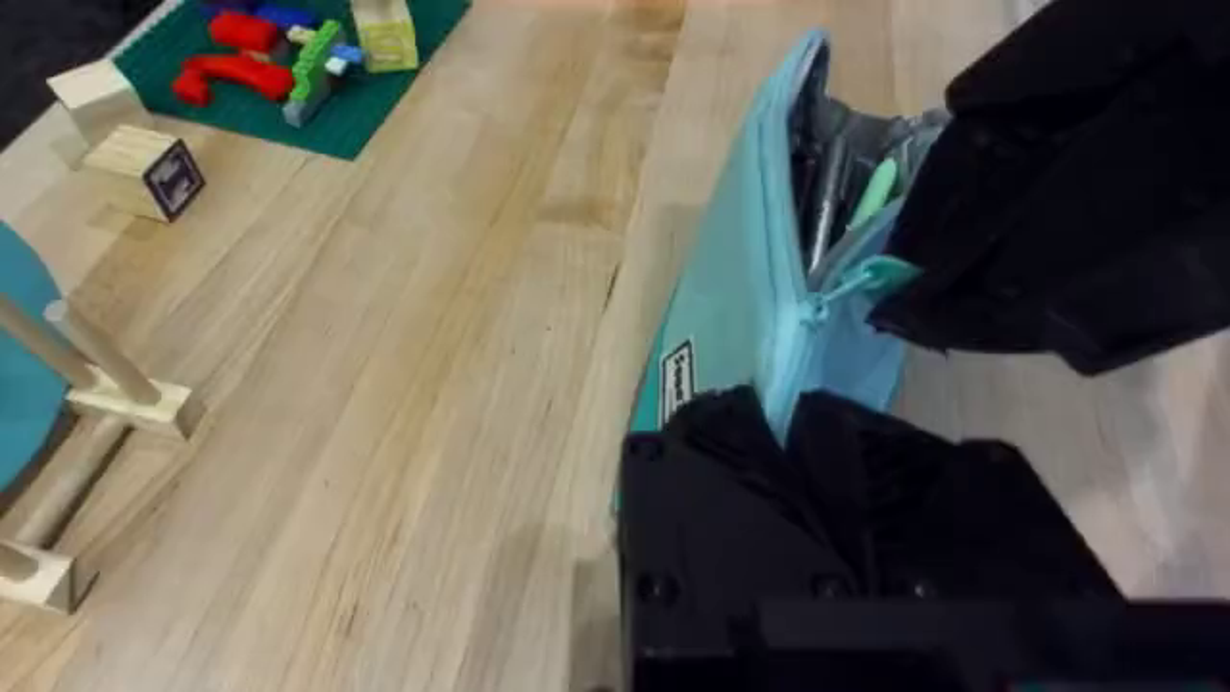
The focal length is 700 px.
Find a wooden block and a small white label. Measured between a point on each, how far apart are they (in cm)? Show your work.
Wooden block: pixel (143, 170), depth ≈ 31.0 cm
Small white label: pixel (677, 362), depth ≈ 24.5 cm
Difference in the image plane ≈ 24.6 cm
Depth difference = 31.0 − 24.5 = 6.5 cm
Straight-line distance = √(difference in the image plane² + depth difference²) = √(24.6² + 6.5²) = 25.4 cm
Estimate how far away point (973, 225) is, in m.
0.176
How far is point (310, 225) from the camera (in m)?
0.336
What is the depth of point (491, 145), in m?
0.376
